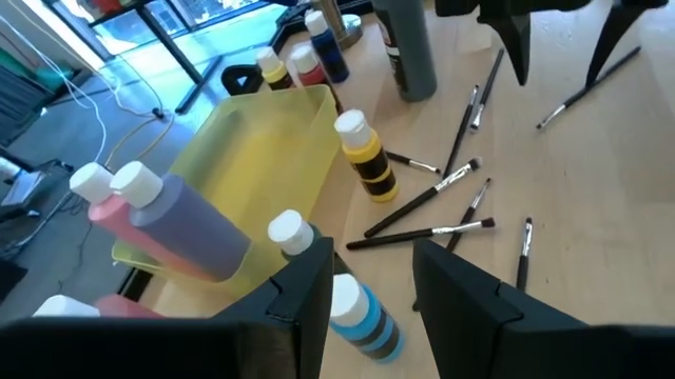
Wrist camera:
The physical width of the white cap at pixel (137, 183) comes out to 3 cm.
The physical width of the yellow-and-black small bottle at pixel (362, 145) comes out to 3 cm.
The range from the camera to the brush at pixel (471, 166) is 33 cm.
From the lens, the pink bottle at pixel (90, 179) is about 26 cm away.
